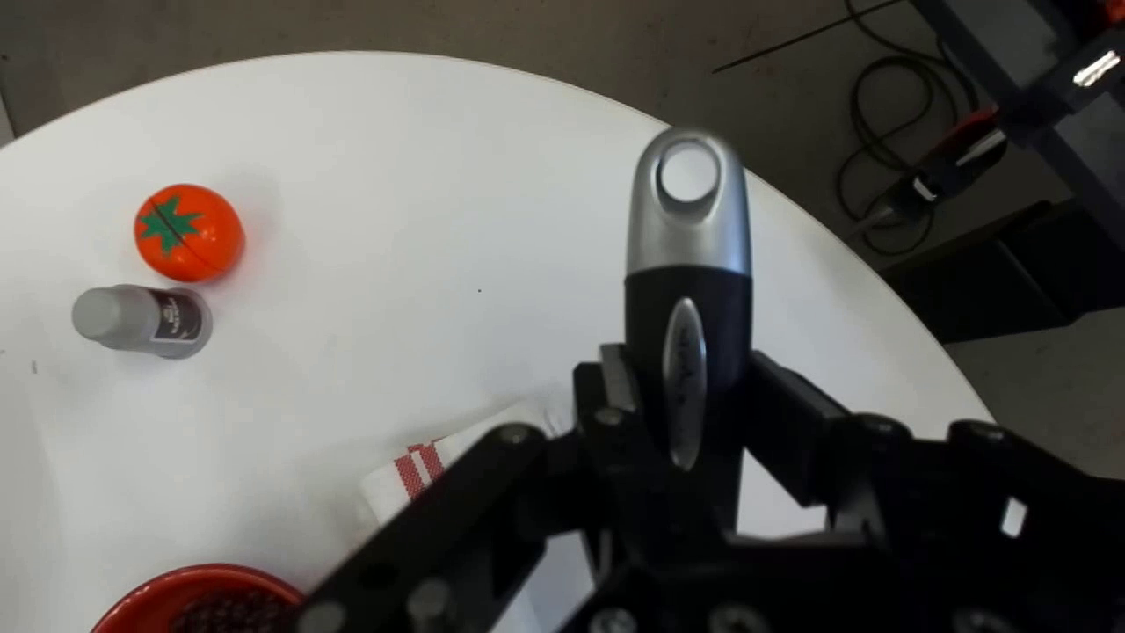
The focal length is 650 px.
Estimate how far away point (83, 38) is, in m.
1.35
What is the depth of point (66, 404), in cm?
40.9
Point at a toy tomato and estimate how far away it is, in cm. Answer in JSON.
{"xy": [189, 236], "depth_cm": 38.2}
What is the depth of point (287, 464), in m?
0.40
